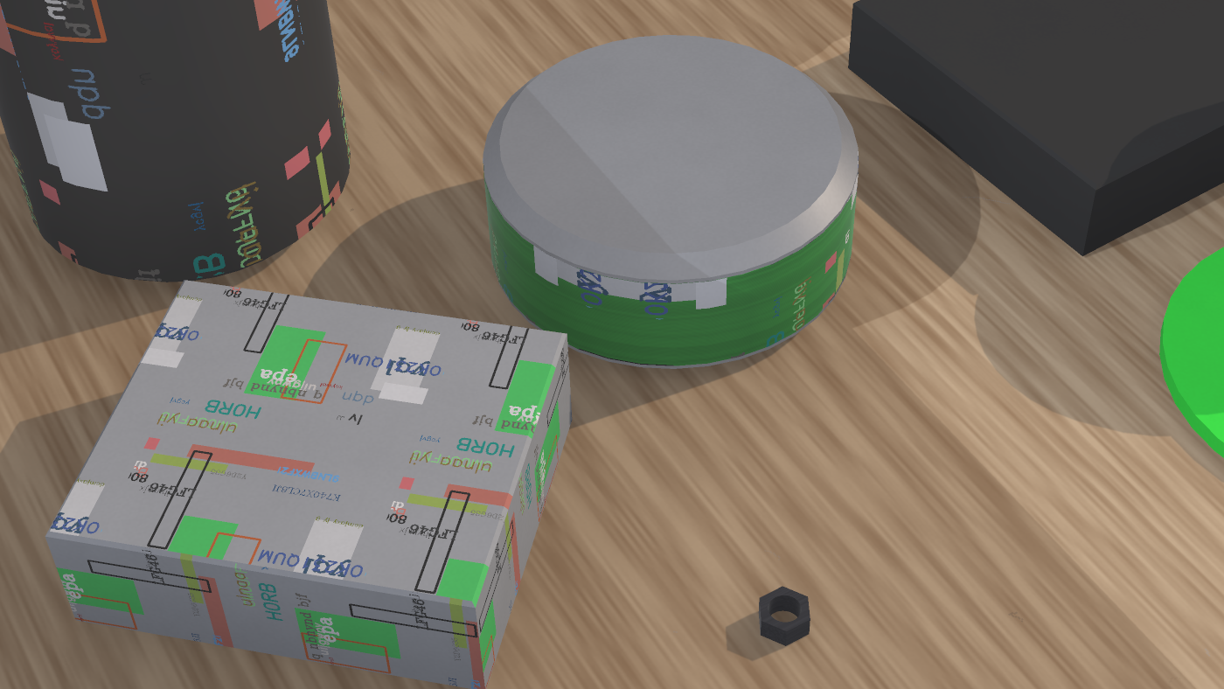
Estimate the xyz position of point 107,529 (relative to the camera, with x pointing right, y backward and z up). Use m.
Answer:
(-0.096, -0.373, -0.035)

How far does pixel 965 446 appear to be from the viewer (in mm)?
419

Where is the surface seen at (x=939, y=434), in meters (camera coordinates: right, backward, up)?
(0.071, -0.422, -0.020)

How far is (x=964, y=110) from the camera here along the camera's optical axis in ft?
1.559

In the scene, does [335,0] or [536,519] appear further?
[335,0]

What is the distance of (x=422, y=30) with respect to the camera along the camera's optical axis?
530 millimetres

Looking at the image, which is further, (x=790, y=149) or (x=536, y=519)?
(x=790, y=149)

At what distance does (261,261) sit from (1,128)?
91 millimetres

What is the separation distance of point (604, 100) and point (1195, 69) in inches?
5.72

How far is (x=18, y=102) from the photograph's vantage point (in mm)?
427

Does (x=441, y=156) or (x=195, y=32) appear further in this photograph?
(x=441, y=156)

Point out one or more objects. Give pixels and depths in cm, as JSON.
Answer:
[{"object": "nut", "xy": [784, 603], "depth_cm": 38.8}, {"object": "can", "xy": [671, 200], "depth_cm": 42.5}]

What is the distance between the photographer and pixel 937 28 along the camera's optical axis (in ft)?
1.599

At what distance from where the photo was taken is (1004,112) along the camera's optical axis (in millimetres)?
464

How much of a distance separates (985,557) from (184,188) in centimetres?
19.2

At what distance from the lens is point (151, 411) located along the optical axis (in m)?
0.394

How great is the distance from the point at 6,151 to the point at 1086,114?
269mm

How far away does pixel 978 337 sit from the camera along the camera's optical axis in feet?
1.451
